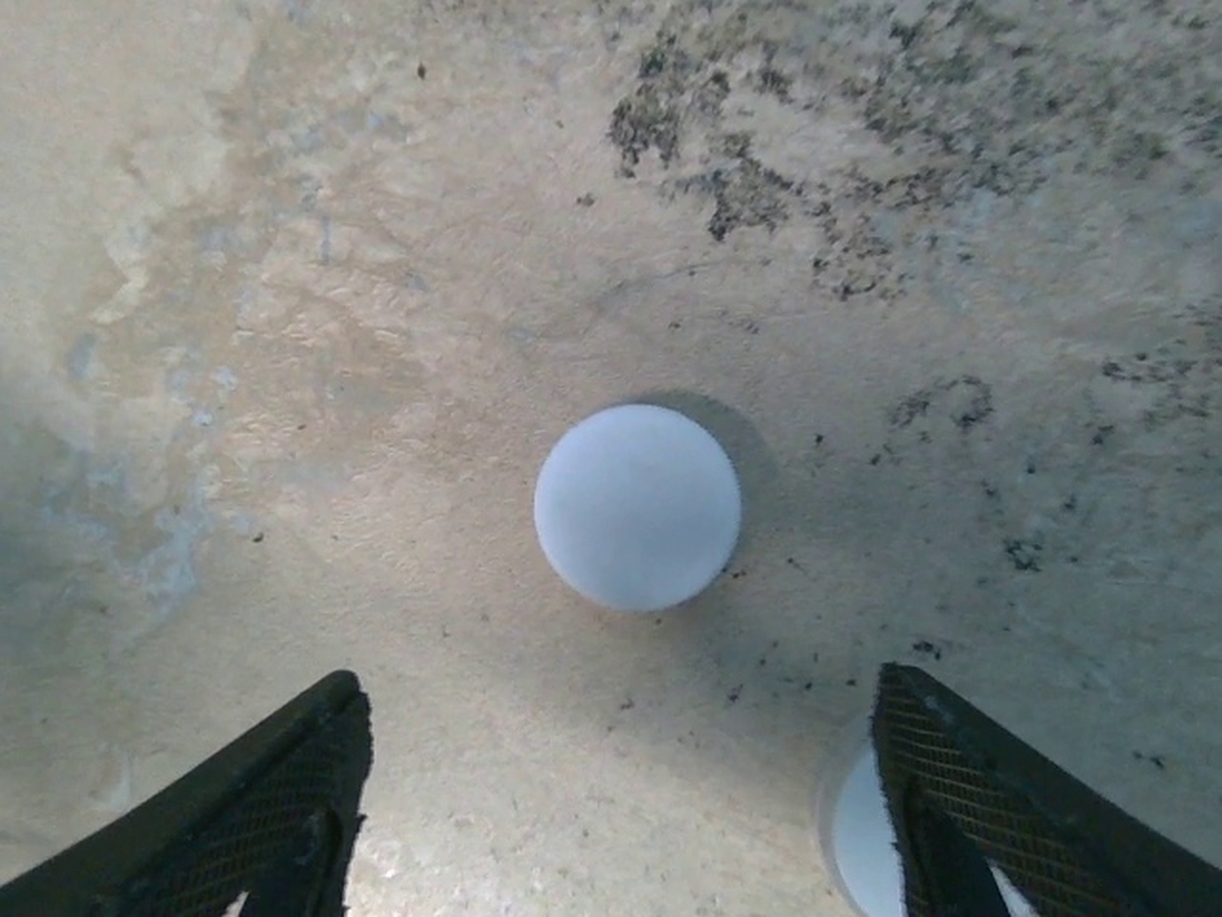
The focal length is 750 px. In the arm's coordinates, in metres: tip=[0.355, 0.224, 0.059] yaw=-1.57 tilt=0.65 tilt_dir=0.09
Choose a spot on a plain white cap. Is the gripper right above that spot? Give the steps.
Plain white cap: at (634, 505)
Going straight down, the gripper lands at: (642, 662)
Offset right in the image ≈ -0.001 m
Offset up in the image ≈ 0.030 m
Image right, in the arm's axes = (cos(yaw), sin(yaw)) = (cos(-1.57), sin(-1.57)) = (0.001, -1.000)
Image up, in the arm's axes = (-sin(yaw), cos(yaw)) = (1.000, 0.001)
Move = offset right × image right + offset up × image up = -0.001 × (0.001, -1.000) + 0.030 × (1.000, 0.001) = (0.030, 0.001) m
Target = tip + move = (0.355, 0.224) + (0.030, 0.001) = (0.385, 0.225) m
Length of the move = √(0.030² + 0.001²) = 0.030 m
Lined up (within 0.02 m)? 0.030 ≥ 0.02, so no
